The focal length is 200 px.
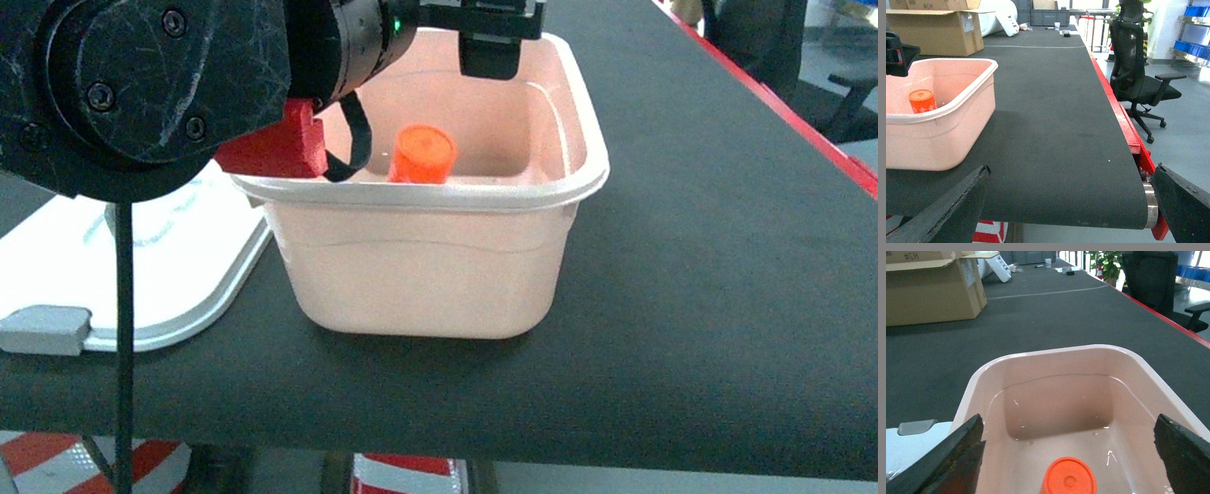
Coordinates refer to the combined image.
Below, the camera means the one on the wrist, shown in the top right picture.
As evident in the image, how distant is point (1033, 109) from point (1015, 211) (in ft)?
1.131

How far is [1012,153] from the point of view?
17.77 inches

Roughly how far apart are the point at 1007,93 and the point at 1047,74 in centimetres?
26.9

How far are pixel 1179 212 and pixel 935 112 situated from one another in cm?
32.3

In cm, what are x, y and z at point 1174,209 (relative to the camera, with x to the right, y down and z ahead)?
(5.2, 3.5, 8.4)

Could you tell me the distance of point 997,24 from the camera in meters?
1.928

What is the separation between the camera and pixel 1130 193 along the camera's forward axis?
0.365m

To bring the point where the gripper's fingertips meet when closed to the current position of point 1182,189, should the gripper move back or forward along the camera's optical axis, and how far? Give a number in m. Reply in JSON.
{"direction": "back", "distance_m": 0.023}

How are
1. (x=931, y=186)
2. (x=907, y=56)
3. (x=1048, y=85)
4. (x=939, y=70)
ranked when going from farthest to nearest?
(x=1048, y=85) → (x=939, y=70) → (x=931, y=186) → (x=907, y=56)

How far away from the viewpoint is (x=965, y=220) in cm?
8.1

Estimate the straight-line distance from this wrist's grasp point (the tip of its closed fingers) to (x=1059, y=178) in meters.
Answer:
0.300

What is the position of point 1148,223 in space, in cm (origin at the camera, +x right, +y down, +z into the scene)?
(17.3, 17.2, 35.6)

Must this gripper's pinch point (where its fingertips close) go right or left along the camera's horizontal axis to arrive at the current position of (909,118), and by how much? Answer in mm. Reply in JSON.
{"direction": "left", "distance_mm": 213}

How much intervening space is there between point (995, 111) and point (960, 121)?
0.252m

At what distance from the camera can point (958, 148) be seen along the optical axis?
0.383 metres

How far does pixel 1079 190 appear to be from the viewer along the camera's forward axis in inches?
14.67

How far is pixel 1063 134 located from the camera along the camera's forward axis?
1.697ft

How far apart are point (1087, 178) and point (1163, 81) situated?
4.974 ft

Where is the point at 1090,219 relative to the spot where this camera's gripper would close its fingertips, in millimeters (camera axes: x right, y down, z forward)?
(62, 142, 255)

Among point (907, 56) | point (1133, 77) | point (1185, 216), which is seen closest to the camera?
point (1185, 216)

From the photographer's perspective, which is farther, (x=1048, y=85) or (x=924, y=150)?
(x=1048, y=85)

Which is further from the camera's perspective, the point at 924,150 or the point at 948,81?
the point at 948,81

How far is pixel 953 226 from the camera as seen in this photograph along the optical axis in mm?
74

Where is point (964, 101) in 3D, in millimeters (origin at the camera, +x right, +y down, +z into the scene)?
(-151, -43, 354)

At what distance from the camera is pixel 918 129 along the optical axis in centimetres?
31.7

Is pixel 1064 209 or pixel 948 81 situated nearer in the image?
pixel 1064 209
